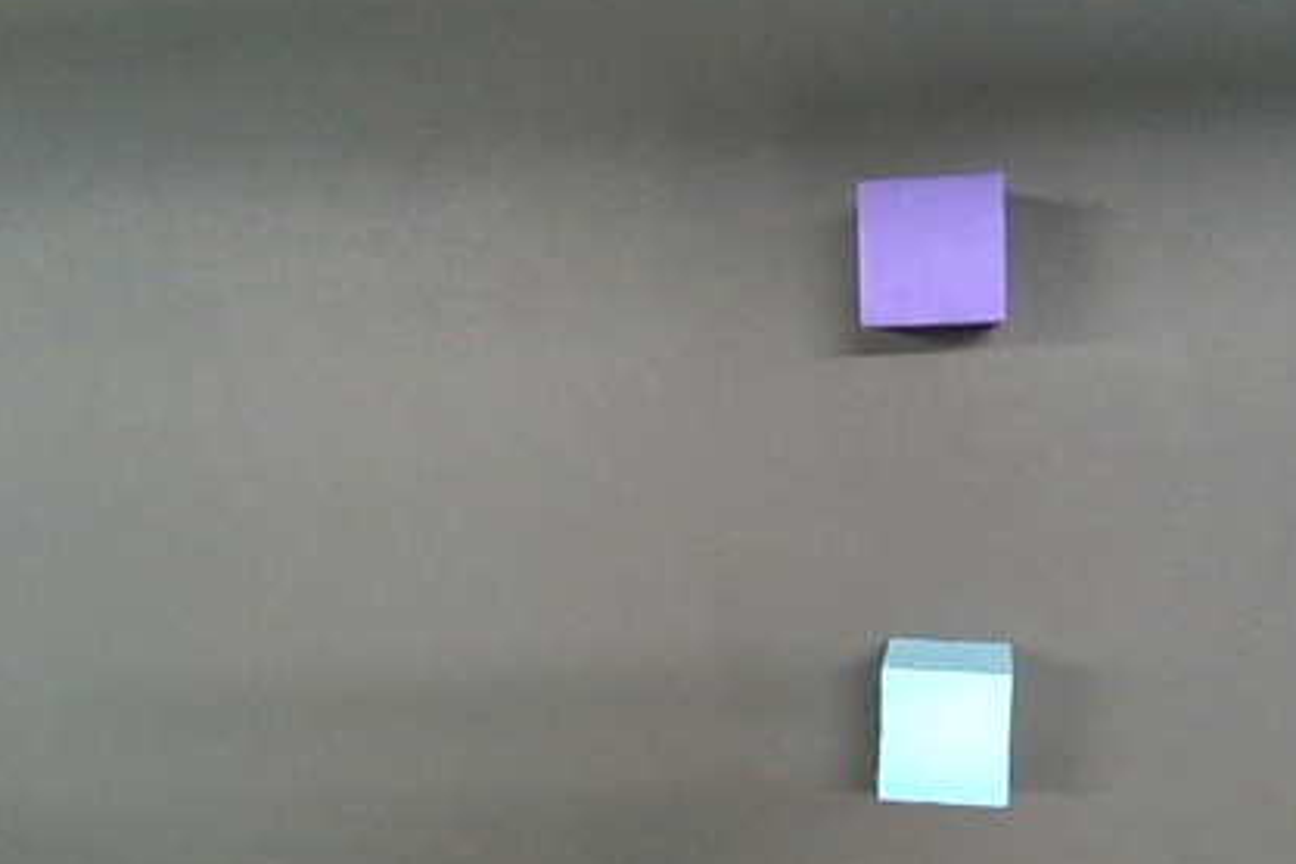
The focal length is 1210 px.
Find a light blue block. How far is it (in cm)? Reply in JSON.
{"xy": [946, 691], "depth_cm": 53.2}
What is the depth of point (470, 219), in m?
0.585
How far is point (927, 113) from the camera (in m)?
0.548
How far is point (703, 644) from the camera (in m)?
0.609
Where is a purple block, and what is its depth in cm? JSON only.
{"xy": [930, 231], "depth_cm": 49.9}
